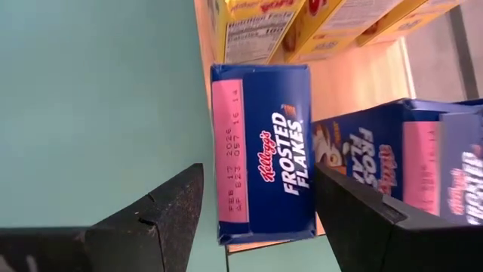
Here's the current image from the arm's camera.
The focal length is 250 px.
To point my fingers straight at the blue cereal box at (260,94), up or down in my image?
Up.
